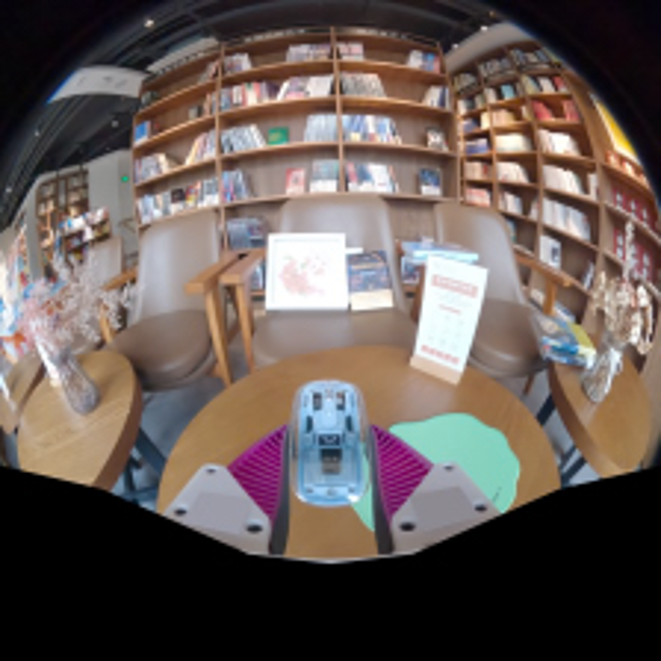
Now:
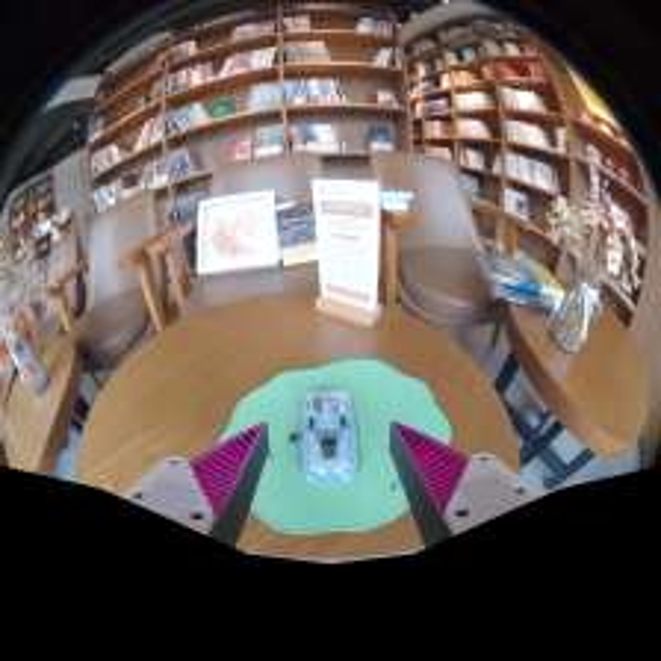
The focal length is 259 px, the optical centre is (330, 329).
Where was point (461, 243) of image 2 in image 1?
[506, 296]
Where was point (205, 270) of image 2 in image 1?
[272, 305]
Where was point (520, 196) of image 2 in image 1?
[555, 243]
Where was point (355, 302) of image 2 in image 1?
[445, 362]
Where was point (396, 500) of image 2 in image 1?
hidden
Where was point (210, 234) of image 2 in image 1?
[279, 270]
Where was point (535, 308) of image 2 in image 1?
[573, 366]
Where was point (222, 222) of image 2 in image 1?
[292, 259]
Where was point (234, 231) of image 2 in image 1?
[304, 270]
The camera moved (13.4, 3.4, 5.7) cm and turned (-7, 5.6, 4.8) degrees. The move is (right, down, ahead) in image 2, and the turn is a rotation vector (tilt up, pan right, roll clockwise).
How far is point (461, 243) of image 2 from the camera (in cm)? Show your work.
In image 1: (506, 296)
Lens distortion: too large to triangulate
Estimated depth ≈ 99.5 cm
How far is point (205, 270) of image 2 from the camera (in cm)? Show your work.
In image 1: (272, 305)
Lens distortion: too large to triangulate
Estimated depth ≈ 81.5 cm
